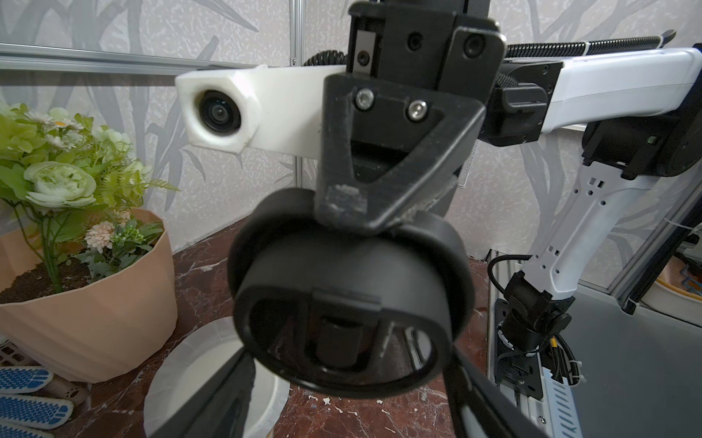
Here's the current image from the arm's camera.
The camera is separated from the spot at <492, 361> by 44.9 cm.
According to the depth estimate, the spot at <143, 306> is 34.4 cm from the camera.
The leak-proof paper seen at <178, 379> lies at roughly 22.1 cm from the camera.
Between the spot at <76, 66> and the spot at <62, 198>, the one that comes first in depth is the spot at <62, 198>.
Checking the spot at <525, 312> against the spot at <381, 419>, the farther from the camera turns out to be the spot at <525, 312>.
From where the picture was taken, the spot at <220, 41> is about 60.3 cm away.
